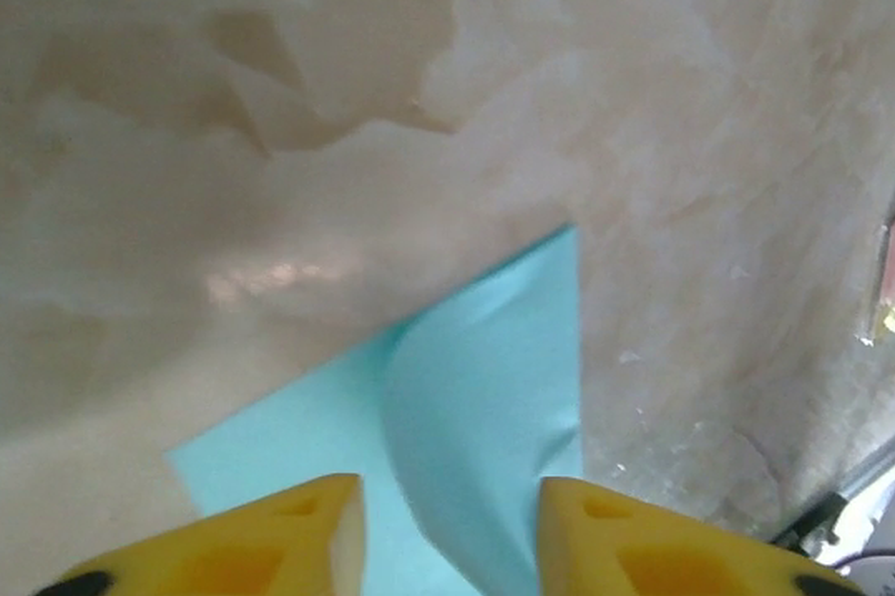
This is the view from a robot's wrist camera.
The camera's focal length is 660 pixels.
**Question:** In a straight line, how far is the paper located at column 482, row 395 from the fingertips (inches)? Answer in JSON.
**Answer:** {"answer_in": 2.4}

